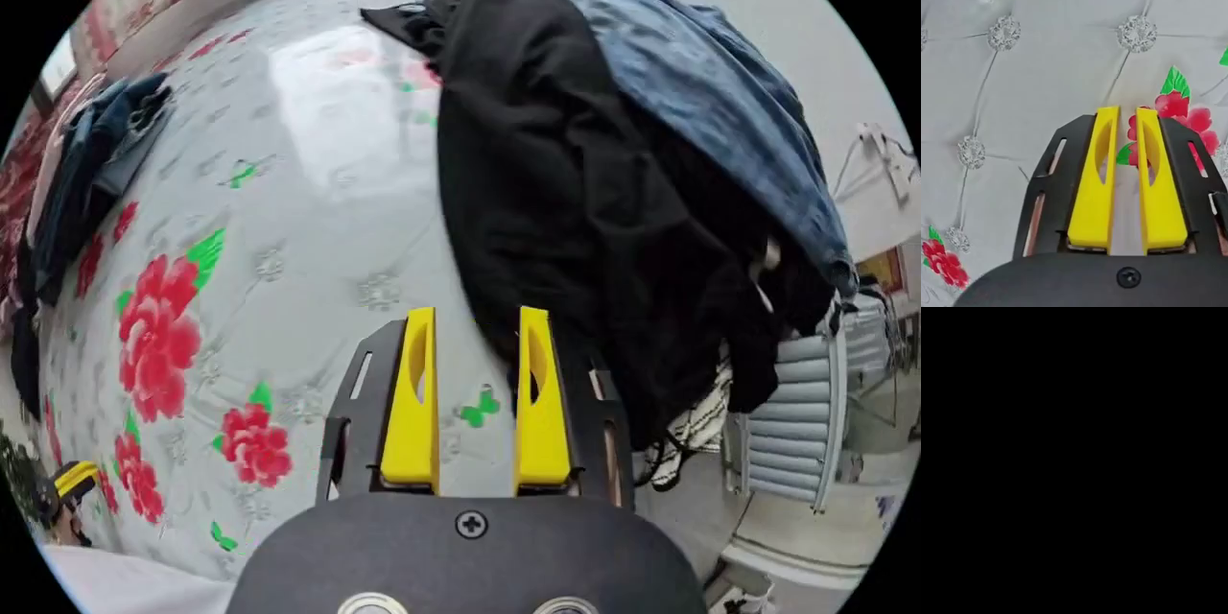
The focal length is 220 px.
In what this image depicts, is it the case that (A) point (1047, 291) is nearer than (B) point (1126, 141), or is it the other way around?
(A) point (1047, 291)

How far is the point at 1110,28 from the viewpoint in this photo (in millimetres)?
147

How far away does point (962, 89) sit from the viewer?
0.598 feet

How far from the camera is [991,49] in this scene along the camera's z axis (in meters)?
0.169

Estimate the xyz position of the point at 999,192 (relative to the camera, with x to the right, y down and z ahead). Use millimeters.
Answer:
(-68, 37, 195)

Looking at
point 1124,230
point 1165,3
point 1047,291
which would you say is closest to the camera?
point 1047,291

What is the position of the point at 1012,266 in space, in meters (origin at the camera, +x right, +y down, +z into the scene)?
(-0.019, 0.033, 0.060)

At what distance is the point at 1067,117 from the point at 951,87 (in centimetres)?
11.6

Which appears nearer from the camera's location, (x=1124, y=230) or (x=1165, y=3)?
(x=1165, y=3)

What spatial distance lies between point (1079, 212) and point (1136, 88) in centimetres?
11.4

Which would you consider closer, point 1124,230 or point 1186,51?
point 1186,51

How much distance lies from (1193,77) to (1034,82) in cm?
12.8

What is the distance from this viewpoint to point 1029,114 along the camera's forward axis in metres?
0.175

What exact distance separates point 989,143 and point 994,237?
0.298 ft

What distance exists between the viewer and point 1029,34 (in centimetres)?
16.0

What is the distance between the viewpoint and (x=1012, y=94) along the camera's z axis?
0.571 ft

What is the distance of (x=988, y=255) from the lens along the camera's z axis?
21.1 cm

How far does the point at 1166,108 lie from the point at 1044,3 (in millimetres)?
133

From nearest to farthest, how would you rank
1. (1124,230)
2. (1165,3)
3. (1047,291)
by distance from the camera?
(1047,291) → (1165,3) → (1124,230)

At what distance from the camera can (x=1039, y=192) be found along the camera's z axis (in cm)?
8.4

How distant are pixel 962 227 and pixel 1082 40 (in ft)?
0.697

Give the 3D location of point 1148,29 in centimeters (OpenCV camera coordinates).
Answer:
(5.4, -9.5, 14.1)

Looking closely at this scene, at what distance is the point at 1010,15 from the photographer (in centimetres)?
15.9
